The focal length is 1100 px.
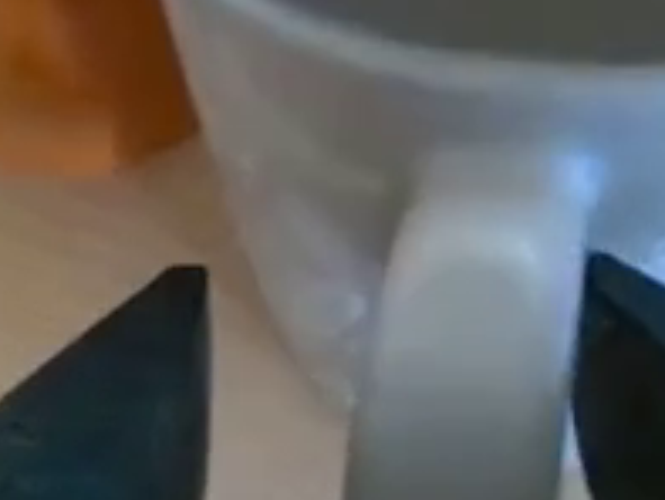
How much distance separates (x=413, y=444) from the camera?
8.6 cm

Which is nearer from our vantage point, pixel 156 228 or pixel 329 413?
pixel 329 413

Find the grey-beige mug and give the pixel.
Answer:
(595, 42)

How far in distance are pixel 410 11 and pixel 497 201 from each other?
0.294ft

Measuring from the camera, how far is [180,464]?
0.09 m

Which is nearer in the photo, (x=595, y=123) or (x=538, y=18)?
(x=595, y=123)

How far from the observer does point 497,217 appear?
0.09 metres

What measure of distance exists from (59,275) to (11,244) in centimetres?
1.3

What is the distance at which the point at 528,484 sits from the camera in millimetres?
86

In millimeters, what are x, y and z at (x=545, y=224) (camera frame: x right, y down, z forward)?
(18, -2, 93)

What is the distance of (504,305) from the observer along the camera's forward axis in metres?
0.09

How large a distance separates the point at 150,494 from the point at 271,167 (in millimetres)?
47

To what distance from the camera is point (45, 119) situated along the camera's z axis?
18.4cm

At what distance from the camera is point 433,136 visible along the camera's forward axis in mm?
102

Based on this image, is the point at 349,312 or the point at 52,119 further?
the point at 52,119

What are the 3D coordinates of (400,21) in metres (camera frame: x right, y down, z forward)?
(0.011, -0.037, 0.177)

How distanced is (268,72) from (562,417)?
0.04 meters

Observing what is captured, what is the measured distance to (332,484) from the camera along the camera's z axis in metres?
0.17
